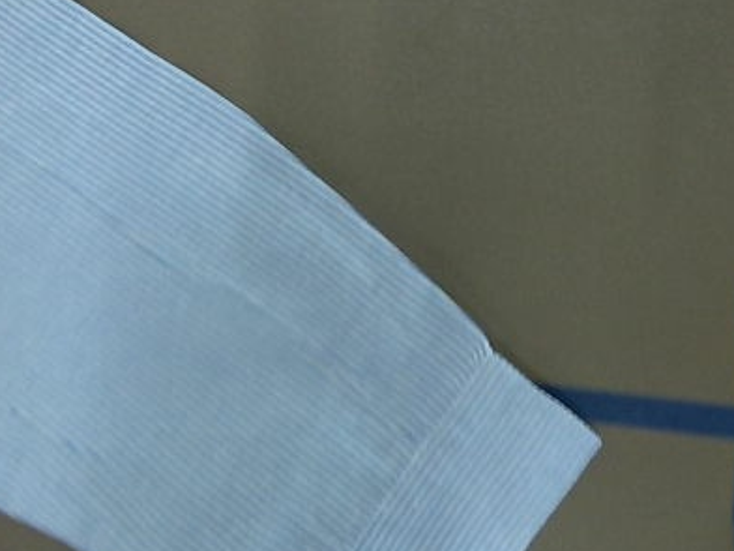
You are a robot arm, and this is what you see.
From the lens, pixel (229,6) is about 275 mm away.
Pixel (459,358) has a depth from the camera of 266 mm.
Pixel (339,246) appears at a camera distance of 269 mm.
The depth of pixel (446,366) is 266 mm.
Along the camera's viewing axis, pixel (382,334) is 267 mm out.
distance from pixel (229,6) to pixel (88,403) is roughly 132 mm
